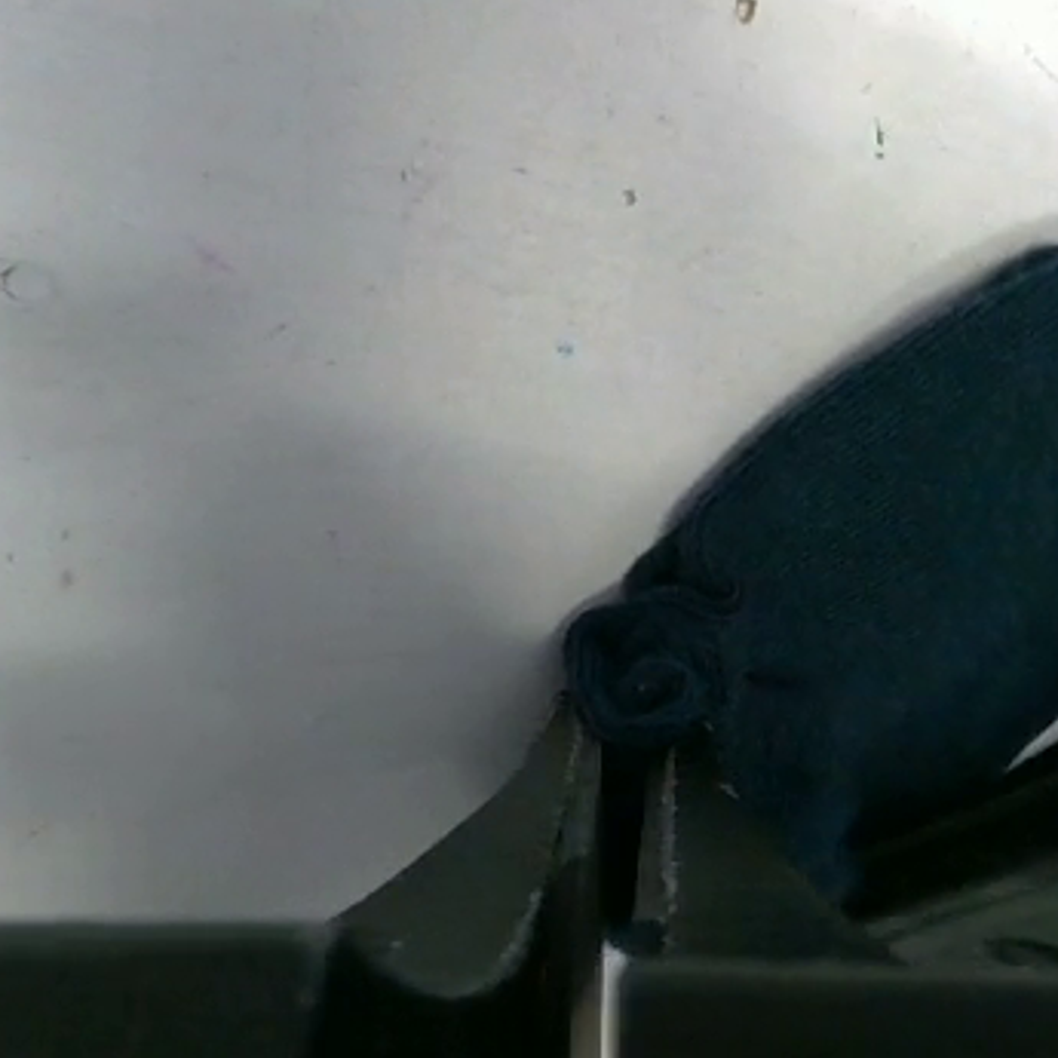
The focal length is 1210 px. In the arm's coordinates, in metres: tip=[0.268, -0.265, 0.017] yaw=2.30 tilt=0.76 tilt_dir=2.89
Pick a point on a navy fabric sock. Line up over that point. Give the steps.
Navy fabric sock: at (949, 535)
Where the gripper would land: (605, 696)
Error right in the image ~ 0.052 m
Error up in the image ~ 0.013 m
Image right, in the arm's axes = (cos(yaw), sin(yaw)) = (cos(2.30), sin(2.30)) = (-0.666, 0.746)
Image up, in the arm's axes = (-sin(yaw), cos(yaw)) = (-0.746, -0.666)
Move = error right * image right + error up * image up = 0.052 * (-0.666, 0.746) + 0.013 * (-0.746, -0.666) = (-0.044, 0.030) m
Goal = tip + move = (0.268, -0.265) + (-0.044, 0.030) = (0.224, -0.235) m
Distance to move = sqrt((-0.044)**2 + 0.030**2) = 0.053 m
Lined up to begin with (within 0.02 m)? 0.053 >= 0.02, so no
